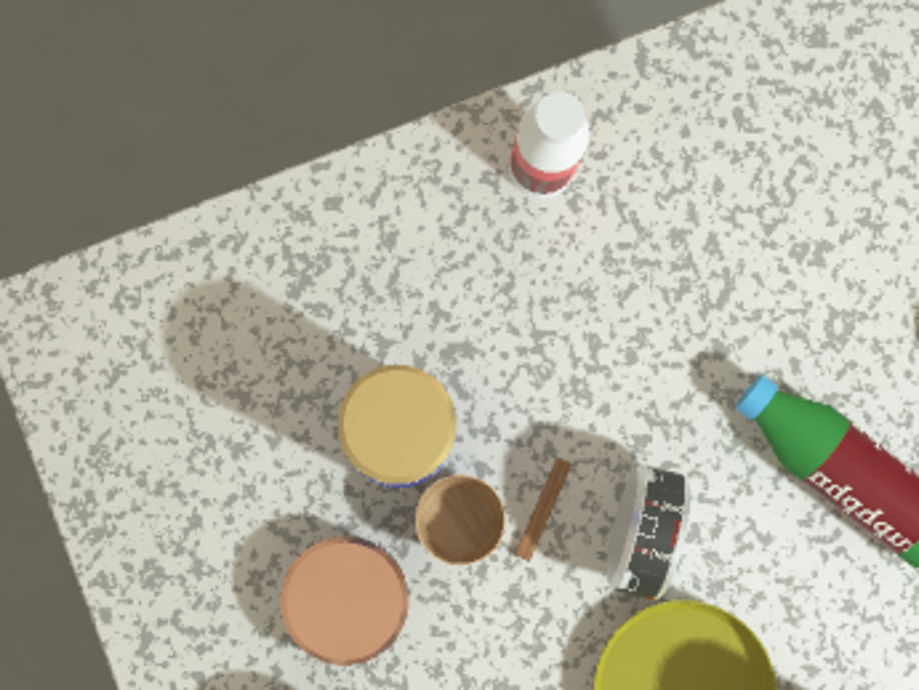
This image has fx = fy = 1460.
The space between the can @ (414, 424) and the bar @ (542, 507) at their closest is 6.9 cm.
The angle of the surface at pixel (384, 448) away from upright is 90 degrees.
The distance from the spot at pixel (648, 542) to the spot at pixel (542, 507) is 10.1 cm.
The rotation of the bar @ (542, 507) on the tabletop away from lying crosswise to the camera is 66 degrees.
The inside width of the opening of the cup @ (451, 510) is 5.7 cm.
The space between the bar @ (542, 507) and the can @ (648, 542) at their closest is 3.9 cm.
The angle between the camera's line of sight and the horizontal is 83 degrees.
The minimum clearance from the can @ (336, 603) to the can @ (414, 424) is 3.8 cm.
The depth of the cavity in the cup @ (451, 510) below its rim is 4.0 cm.
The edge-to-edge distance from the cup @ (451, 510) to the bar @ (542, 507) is 2.0 cm.
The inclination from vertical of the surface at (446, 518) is 90 degrees.
